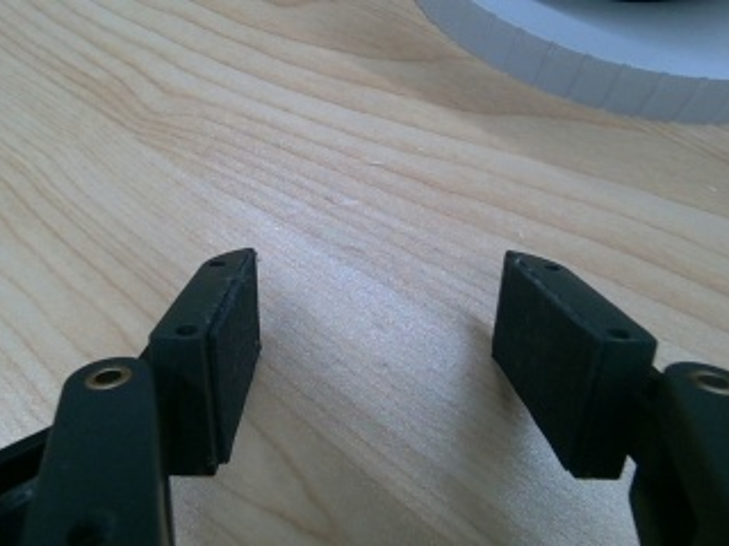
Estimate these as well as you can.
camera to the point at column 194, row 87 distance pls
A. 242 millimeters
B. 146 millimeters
B
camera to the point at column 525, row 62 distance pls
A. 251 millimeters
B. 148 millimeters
B
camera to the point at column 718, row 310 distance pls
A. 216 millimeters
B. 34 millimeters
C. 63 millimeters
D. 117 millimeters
D
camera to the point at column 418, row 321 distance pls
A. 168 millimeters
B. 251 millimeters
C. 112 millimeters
C
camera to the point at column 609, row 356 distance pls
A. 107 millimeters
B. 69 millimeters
B
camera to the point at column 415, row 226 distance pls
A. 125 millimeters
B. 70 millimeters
A
